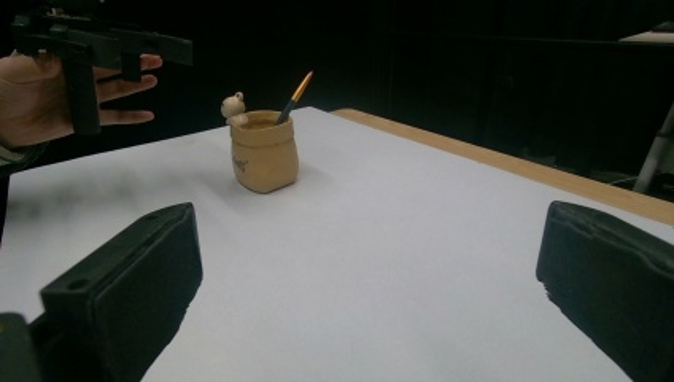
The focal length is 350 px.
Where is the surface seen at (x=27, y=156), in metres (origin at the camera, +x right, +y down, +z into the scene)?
(-0.327, -0.036, 0.364)

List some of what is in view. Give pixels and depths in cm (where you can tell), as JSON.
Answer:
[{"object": "pot", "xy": [264, 150], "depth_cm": 37.9}, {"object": "pencil", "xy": [294, 97]}]

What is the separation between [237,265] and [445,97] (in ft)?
4.67

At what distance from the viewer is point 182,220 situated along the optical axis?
7.8 cm

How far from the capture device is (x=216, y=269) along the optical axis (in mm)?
287

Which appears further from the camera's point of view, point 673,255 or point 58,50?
point 58,50

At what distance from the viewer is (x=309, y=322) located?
23.8cm

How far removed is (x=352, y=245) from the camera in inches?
12.27

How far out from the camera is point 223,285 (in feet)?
0.89

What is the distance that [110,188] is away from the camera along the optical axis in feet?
1.38

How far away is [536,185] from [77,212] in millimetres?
516

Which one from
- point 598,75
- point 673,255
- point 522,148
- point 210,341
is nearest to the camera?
point 673,255

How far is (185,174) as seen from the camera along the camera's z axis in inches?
17.90

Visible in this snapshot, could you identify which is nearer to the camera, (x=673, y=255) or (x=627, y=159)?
(x=673, y=255)

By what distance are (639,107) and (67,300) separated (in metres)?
2.08

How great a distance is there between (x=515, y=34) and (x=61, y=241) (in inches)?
60.71

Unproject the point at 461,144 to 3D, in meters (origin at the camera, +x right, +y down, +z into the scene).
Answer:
(0.205, -0.076, 0.564)

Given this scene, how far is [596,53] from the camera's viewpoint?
930mm
